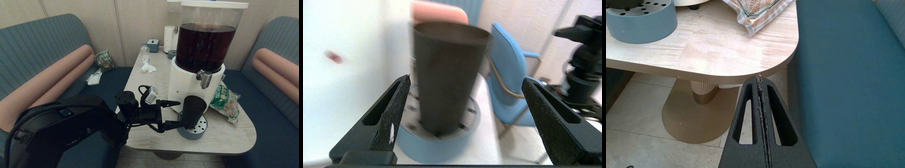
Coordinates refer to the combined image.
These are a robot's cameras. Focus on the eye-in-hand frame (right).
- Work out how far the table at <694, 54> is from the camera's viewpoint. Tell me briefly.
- The table at <694, 54> is at a depth of 0.331 metres.
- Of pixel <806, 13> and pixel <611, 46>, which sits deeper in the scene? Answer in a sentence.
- As for pixel <806, 13> and pixel <611, 46>, the farther away is pixel <806, 13>.
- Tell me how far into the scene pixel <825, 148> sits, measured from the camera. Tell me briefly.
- Looking through the camera, pixel <825, 148> is about 0.589 metres away.
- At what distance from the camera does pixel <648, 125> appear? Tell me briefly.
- The scene depth at pixel <648, 125> is 1.021 metres.
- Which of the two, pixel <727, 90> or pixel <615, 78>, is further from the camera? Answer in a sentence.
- Of pixel <727, 90> and pixel <615, 78>, the one sitting further away is pixel <727, 90>.
